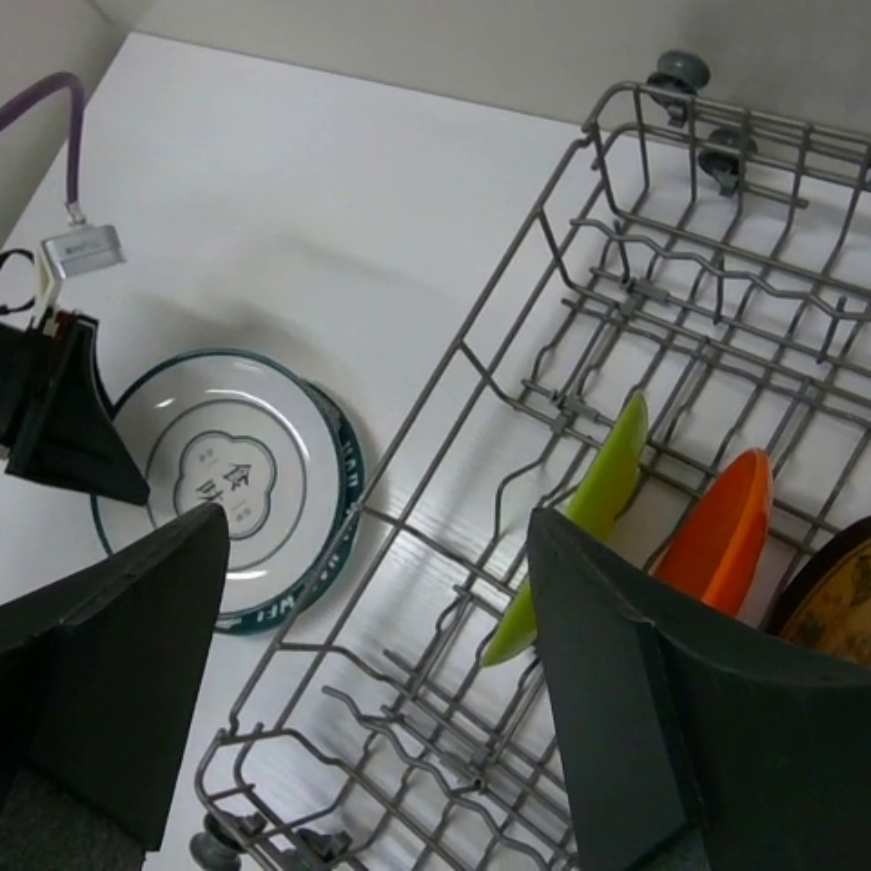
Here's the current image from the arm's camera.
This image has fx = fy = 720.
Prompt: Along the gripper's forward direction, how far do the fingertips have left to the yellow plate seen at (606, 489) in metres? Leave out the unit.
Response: 0.085

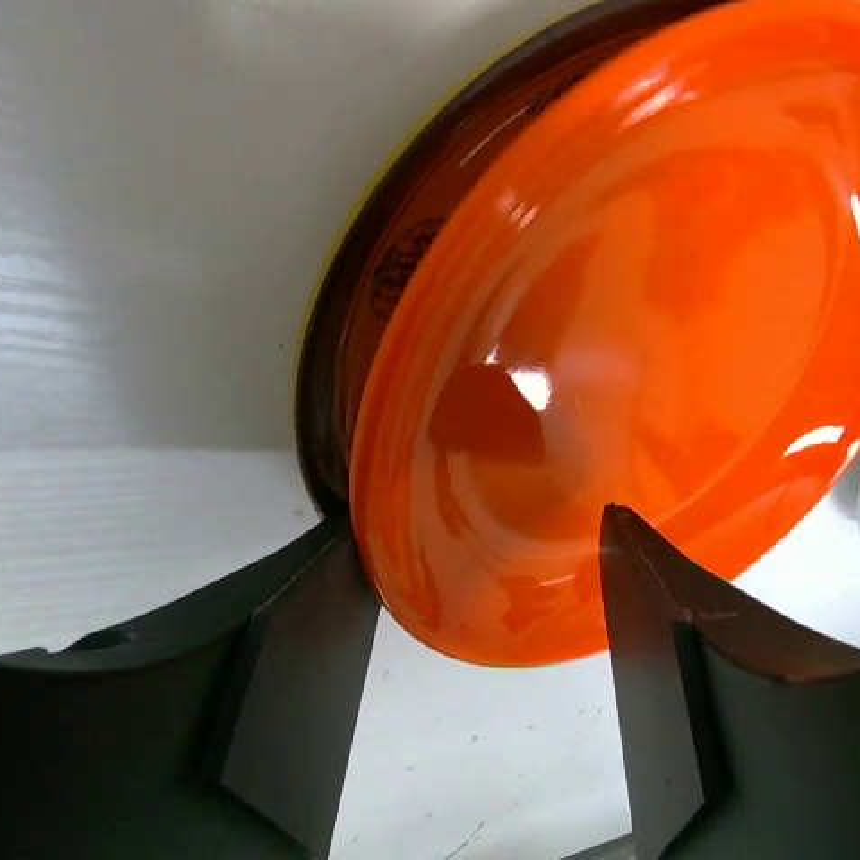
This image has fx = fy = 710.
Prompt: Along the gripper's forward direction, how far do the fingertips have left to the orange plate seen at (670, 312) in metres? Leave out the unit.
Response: 0.039

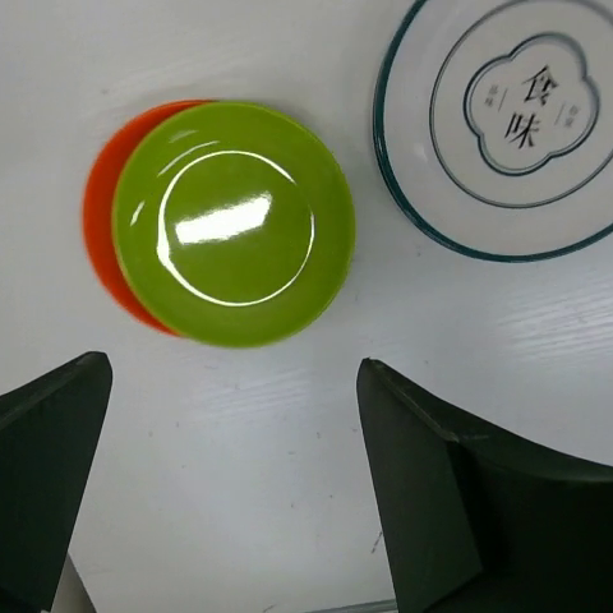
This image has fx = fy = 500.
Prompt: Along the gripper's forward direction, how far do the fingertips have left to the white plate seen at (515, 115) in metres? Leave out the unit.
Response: 0.197

